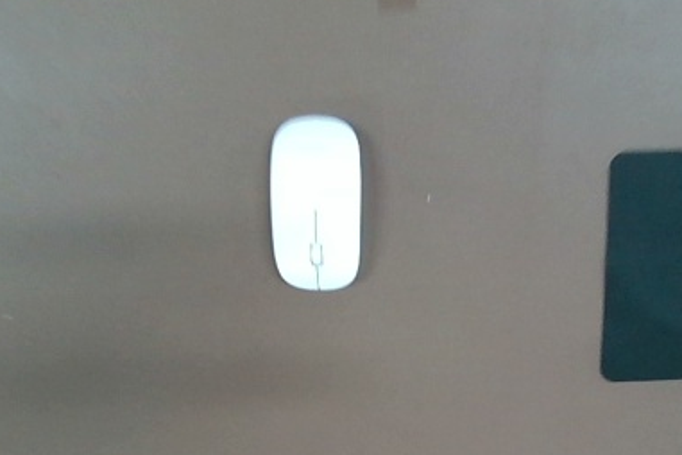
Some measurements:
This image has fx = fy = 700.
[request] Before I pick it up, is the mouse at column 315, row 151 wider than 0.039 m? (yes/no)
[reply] Yes
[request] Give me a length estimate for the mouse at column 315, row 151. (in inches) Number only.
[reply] 4.5
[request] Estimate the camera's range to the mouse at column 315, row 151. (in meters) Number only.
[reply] 0.446
